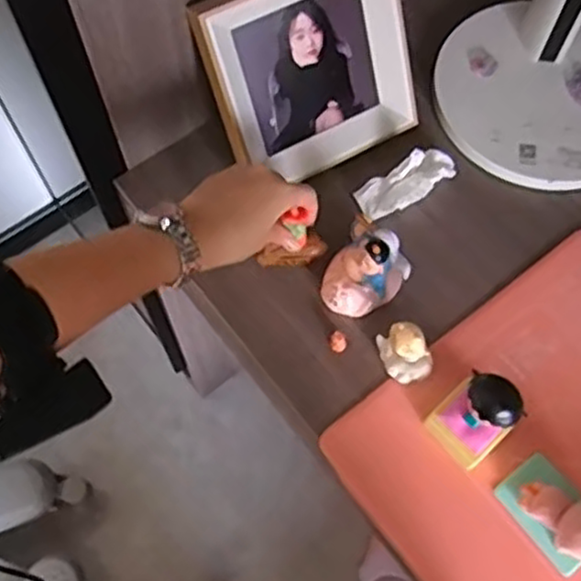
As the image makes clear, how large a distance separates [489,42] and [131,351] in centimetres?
91.9

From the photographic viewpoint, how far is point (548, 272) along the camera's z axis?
0.654 m

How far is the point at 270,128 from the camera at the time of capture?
65.9 centimetres

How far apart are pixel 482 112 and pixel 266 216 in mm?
288

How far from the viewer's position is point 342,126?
68.4 cm

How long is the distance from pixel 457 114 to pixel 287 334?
27.6 centimetres

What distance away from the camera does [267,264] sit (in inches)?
25.52

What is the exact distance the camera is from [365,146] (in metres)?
0.689

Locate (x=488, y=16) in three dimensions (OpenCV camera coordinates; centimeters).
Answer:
(20.1, -27.9, 74.3)

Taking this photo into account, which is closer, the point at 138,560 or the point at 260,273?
the point at 260,273

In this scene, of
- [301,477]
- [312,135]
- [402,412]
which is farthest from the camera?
[301,477]

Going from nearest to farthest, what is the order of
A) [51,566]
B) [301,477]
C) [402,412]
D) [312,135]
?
[402,412], [312,135], [51,566], [301,477]

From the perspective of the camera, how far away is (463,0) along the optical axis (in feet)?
2.663

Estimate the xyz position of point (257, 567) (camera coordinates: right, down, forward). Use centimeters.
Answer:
(-5.8, 49.5, 131.6)

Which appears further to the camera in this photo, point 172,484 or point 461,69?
point 172,484

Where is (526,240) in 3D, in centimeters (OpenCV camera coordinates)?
(21.6, -4.6, 67.1)

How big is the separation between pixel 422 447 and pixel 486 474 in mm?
53

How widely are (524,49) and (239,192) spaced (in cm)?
37.3

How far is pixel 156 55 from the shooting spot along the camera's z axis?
0.593m

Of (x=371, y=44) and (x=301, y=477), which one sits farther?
(x=301, y=477)

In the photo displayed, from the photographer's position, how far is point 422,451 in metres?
0.598

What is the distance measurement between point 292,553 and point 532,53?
0.945 metres

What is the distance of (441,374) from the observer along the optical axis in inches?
24.34
